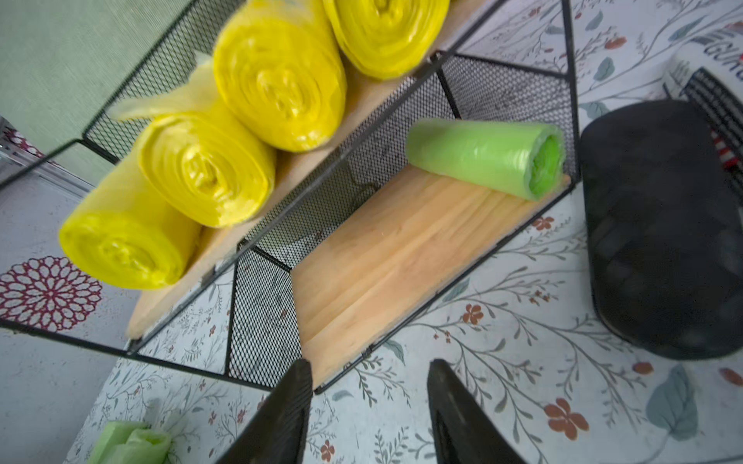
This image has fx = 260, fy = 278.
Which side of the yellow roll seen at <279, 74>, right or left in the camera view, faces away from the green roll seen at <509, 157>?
left
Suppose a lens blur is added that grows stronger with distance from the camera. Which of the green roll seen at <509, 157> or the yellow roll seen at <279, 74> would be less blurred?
the yellow roll
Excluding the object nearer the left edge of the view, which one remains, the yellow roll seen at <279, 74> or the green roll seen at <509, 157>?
the green roll
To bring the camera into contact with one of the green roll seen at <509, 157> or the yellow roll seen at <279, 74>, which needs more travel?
the green roll
